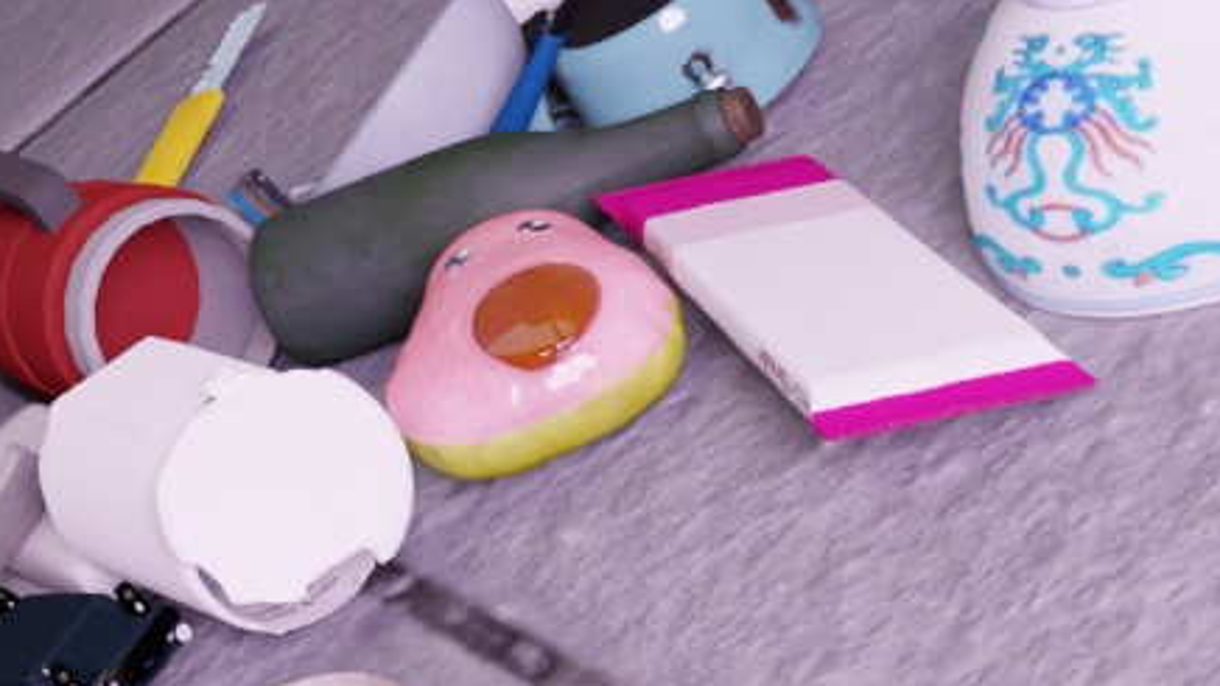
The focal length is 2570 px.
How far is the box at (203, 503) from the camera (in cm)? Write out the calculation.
Edges: (40, 484), (415, 484)
Physical size parallel to the image plane: about 11.1 cm
Size in pixels = 415 - 40 = 375 px
Distance from the camera = focal length * physical size / size in pixels = 2570 * 11.1 / 375 = 76.1 cm
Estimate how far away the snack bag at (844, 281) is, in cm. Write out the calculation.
Edges: (597, 202), (1091, 383)
Physical size parallel to the image plane: about 14.4 cm
Size in pixels = sqrt((1091 - 597)^2 + (383 - 202)^2) = 526 px
Distance from the camera = focal length * physical size / size in pixels = 2570 * 14.4 / 526 = 70.4 cm
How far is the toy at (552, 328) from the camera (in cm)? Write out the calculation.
Edges: (398, 353), (685, 351)
Physical size parallel to the image plane: about 8.5 cm
Size in pixels = sqrt((685 - 398)^2 + (353 - 351)^2) = 287 px
Distance from the camera = focal length * physical size / size in pixels = 2570 * 8.5 / 287 = 76.1 cm
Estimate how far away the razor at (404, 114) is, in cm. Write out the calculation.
Edges: (249, 220), (500, 1)
Physical size parallel to the image plane: about 12.8 cm
Size in pixels = sqrt((500 - 249)^2 + (220 - 1)^2) = 333 px
Distance from the camera = focal length * physical size / size in pixels = 2570 * 12.8 / 333 = 98.8 cm
